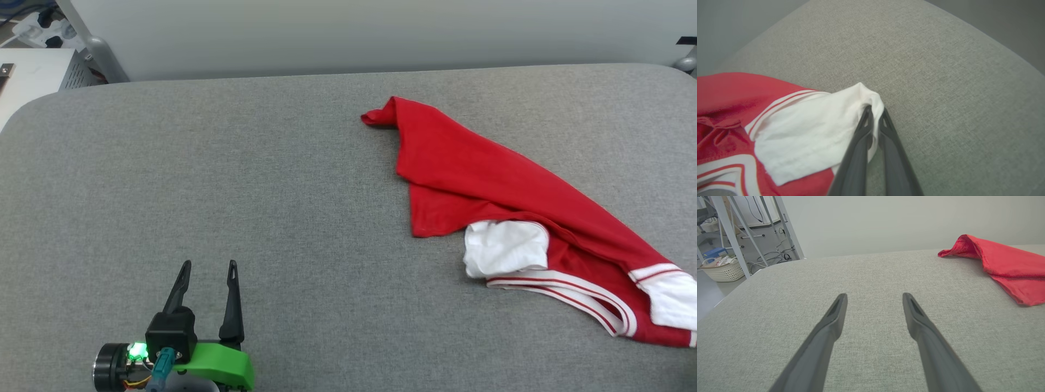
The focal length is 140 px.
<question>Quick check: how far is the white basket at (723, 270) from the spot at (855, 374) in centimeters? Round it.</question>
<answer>139 cm</answer>
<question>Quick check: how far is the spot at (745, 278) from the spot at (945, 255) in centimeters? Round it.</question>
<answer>140 cm</answer>
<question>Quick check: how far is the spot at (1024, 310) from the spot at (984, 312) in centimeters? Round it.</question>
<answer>6 cm</answer>
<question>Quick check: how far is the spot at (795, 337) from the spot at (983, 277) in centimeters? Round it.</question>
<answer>35 cm</answer>
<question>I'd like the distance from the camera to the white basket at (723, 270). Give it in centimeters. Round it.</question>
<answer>98 cm</answer>
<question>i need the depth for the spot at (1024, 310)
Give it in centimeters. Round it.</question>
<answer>20 cm</answer>
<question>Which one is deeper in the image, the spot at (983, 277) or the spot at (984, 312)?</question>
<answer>The spot at (983, 277)</answer>
